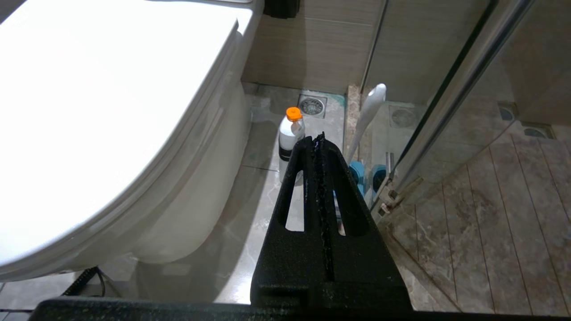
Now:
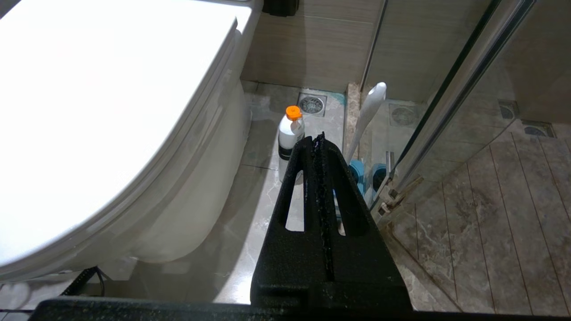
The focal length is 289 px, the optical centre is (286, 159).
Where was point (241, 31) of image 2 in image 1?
[242, 33]
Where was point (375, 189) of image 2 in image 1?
[375, 190]
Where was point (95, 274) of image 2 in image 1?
[96, 275]
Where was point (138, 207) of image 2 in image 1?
[139, 207]
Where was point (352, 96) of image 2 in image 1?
[352, 97]
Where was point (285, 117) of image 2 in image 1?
[286, 118]
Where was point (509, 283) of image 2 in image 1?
[509, 284]
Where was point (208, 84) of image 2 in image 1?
[209, 85]
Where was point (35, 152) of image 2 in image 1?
[38, 153]
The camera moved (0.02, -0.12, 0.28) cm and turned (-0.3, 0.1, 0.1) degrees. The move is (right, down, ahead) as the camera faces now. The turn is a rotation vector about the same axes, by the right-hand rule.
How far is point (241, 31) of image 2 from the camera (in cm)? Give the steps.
Match in image 1: (242, 33)
Lens distortion: small
Corrected for the turn = (242, 33) rotated by (0.3, -0.1, -0.1) degrees = (241, 31)
Shift in x = 241 - 241 = 0 px, too small to triangulate
Estimated depth ~ 53.8 cm
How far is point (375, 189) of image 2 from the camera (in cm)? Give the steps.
Match in image 1: (375, 190)
Lens distortion: small
Corrected for the turn = (375, 190) rotated by (0.3, -0.1, -0.1) degrees = (374, 188)
Shift in x = 374 - 375 = -1 px, too small to triangulate
Estimated depth ~ 53.3 cm
